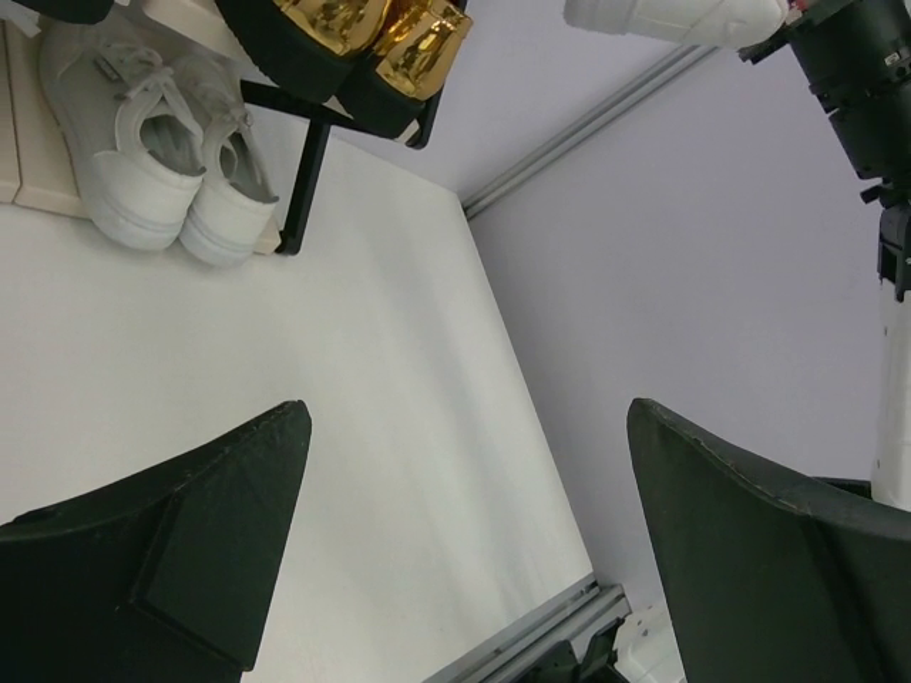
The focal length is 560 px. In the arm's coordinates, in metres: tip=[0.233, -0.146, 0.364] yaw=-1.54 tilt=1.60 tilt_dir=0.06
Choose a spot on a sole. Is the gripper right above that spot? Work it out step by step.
Sole: at (137, 234)
Going straight down, the gripper lands at: (27, 646)
Error right in the image: about -0.075 m, after correcting for the viewing angle (in raw pixels, the point is right of the landing spot)
Error up in the image: about 0.272 m
Image right, in the arm's axes = (cos(yaw), sin(yaw)) = (cos(-1.54), sin(-1.54)) = (0.031, -1.000)
Image up, in the arm's axes = (-sin(yaw), cos(yaw)) = (1.000, 0.031)
Move = error right * image right + error up * image up = -0.075 * (0.031, -1.000) + 0.272 * (1.000, 0.031) = (0.270, 0.083) m
Target = tip + move = (0.233, -0.146) + (0.270, 0.083) = (0.503, -0.063) m
Length of the move = sqrt(0.270^2 + 0.083^2) = 0.282 m
Lined up (within 0.02 m)? 0.282 >= 0.02, so no
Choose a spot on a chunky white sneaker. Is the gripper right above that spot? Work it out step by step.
Chunky white sneaker: at (124, 117)
Going straight down, the gripper lands at: (27, 646)
Error right in the image: about -0.127 m, after correcting for the viewing angle (in raw pixels, the point is right of the landing spot)
Error up in the image: about 0.323 m
Image right, in the arm's axes = (cos(yaw), sin(yaw)) = (cos(-1.54), sin(-1.54)) = (0.031, -1.000)
Image up, in the arm's axes = (-sin(yaw), cos(yaw)) = (1.000, 0.031)
Move = error right * image right + error up * image up = -0.127 * (0.031, -1.000) + 0.323 * (1.000, 0.031) = (0.319, 0.137) m
Target = tip + move = (0.233, -0.146) + (0.319, 0.137) = (0.552, -0.009) m
Length of the move = sqrt(0.319^2 + 0.137^2) = 0.347 m
Lined up (within 0.02 m)? 0.347 >= 0.02, so no
